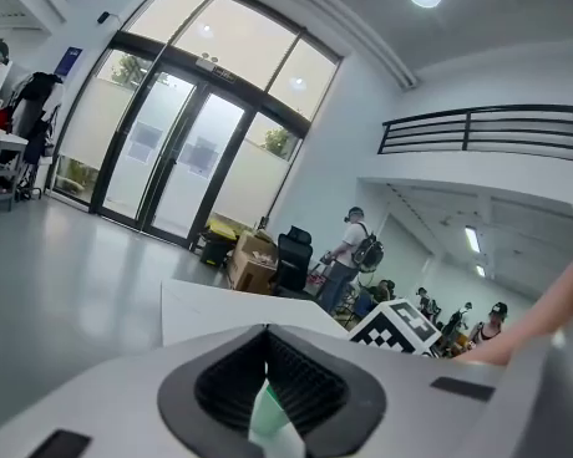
Which would the camera see as farther away: the table at (x=217, y=308) or the surface at (x=278, y=169)? Use a full sentence.
Checking the table at (x=217, y=308) against the surface at (x=278, y=169), the farther from the camera turns out to be the surface at (x=278, y=169).
What's the distance from my viewpoint to the surface at (x=304, y=257)? Use a full sentence.
The distance from the camera to the surface at (x=304, y=257) comes out to 225 centimetres.
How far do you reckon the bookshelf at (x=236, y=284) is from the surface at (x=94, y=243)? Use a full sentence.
I don't see a bookshelf.
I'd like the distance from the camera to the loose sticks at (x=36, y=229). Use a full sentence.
I'd need a view that shows the loose sticks, and this one doesn't.
The surface at (x=323, y=269): more than 380 centimetres from the lens or not? Return a boolean.
false
